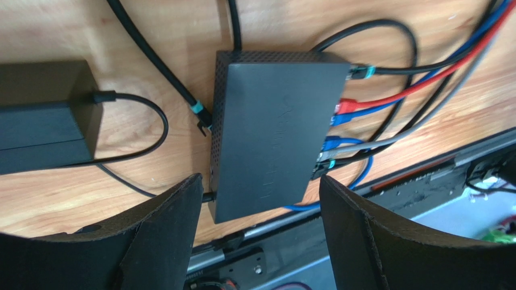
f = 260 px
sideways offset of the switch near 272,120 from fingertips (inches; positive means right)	0.3
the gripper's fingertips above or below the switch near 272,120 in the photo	below
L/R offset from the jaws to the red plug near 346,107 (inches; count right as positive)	3.2
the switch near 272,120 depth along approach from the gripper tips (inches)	2.5
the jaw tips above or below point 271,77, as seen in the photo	below
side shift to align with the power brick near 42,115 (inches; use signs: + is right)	-4.1
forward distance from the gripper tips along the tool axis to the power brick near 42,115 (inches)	0.4
